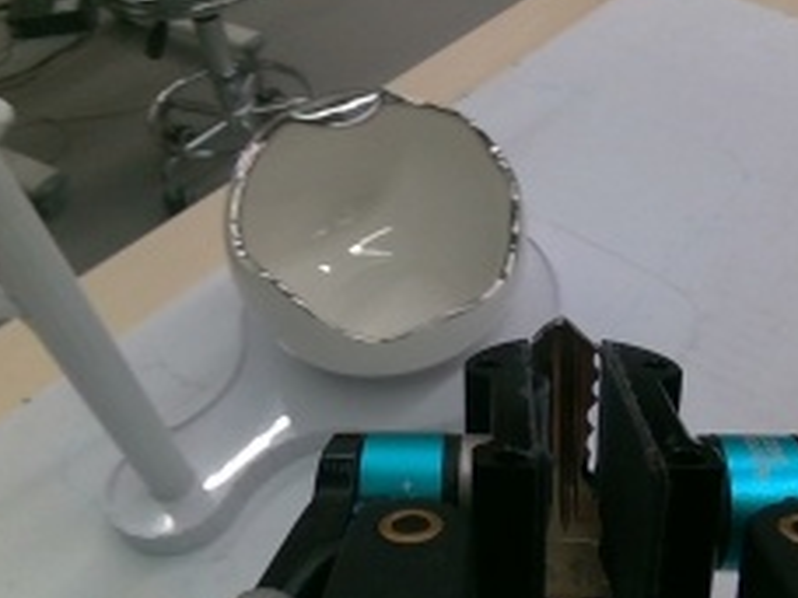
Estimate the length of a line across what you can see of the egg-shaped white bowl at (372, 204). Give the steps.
Physical size ~ 13.0 cm
Opposite edges: (374, 92), (374, 375)
Size in pixels = 375 - 92 = 283 px
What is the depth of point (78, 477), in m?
0.354
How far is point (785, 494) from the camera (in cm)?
8.1
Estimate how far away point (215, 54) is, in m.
1.373
